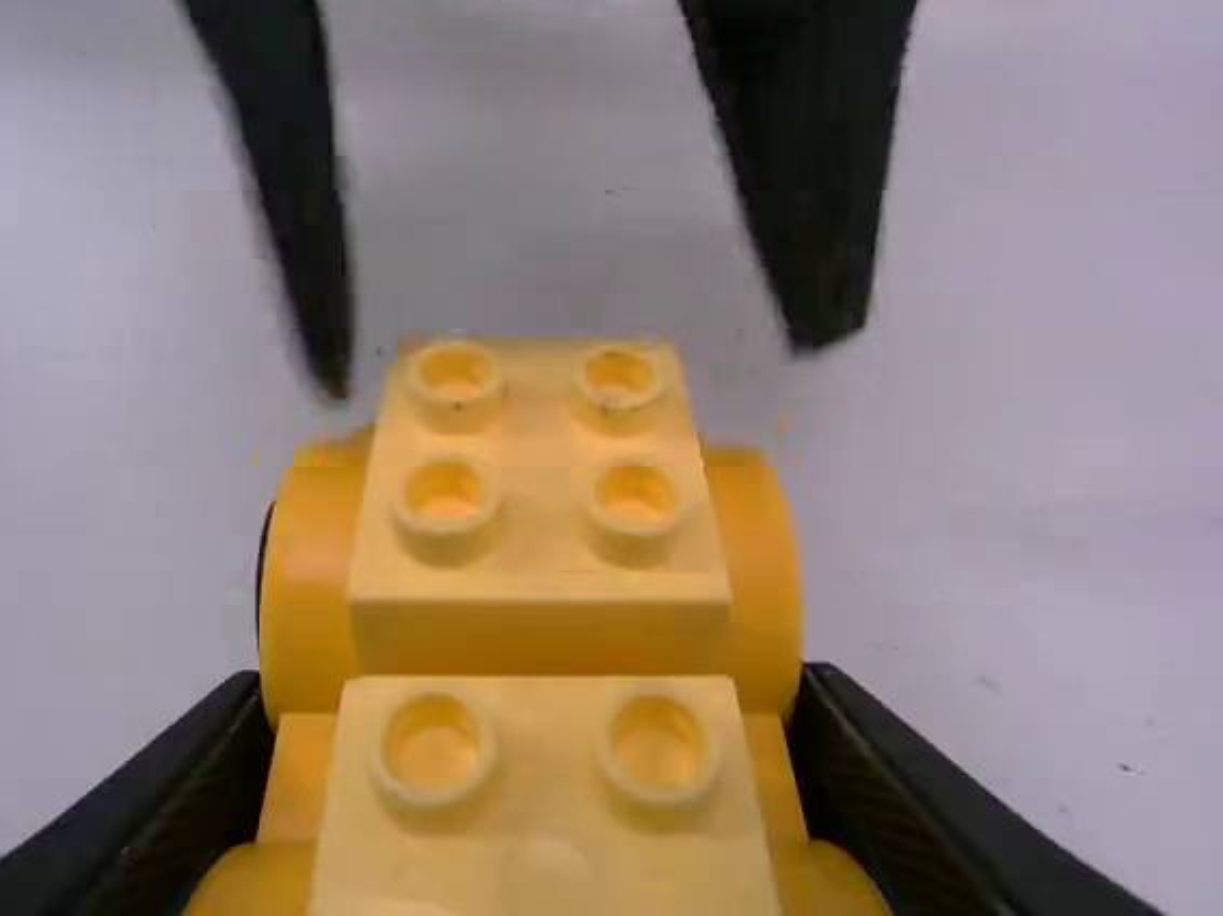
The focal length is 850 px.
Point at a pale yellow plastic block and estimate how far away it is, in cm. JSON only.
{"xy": [485, 796], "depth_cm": 6.1}
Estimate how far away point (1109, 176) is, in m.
0.211
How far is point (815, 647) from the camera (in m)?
0.117
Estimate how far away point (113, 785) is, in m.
0.065
